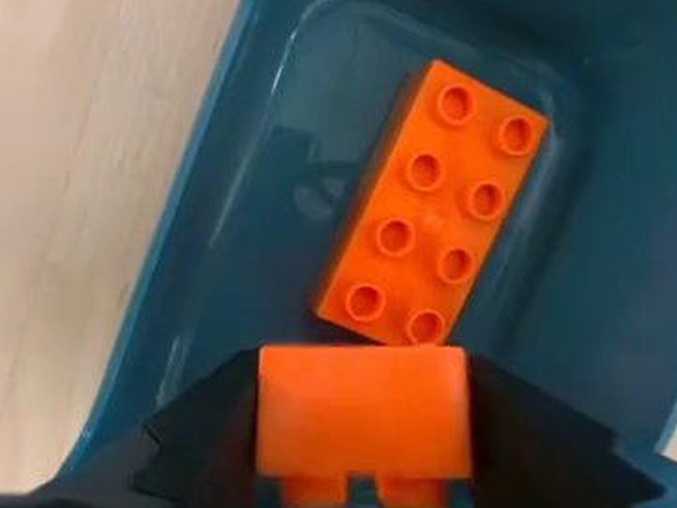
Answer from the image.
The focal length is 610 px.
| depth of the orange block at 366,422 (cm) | 9.0 |
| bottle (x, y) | Not visible |
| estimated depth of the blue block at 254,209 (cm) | Can't see any blue block |
